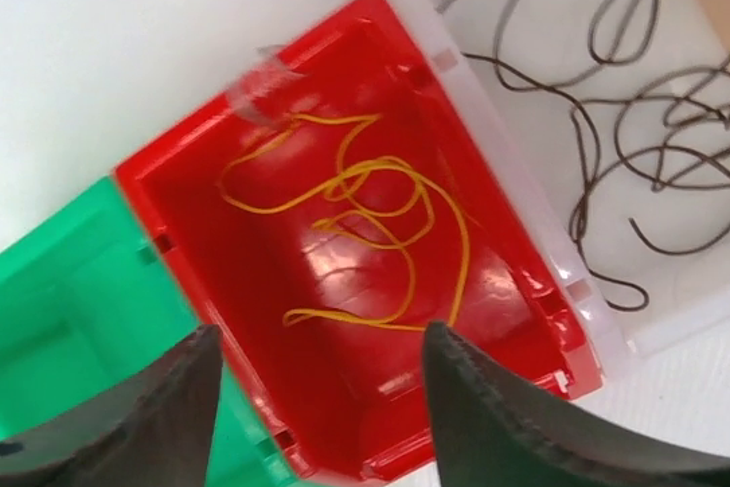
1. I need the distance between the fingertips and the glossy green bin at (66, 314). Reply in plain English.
The separation between the fingertips and the glossy green bin at (66, 314) measures 8.8 inches.
